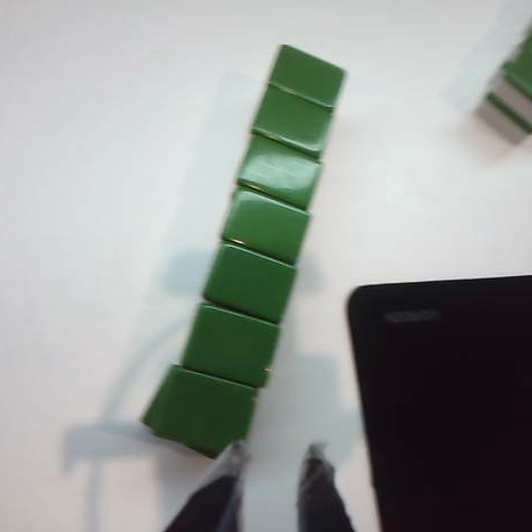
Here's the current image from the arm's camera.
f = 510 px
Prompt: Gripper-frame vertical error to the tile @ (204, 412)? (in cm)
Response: Down: 10.3 centimeters

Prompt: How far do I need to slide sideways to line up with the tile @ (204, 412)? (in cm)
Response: Left: 4.9 centimeters

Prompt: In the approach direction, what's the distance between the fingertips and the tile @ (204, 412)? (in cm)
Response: 11.5 centimeters

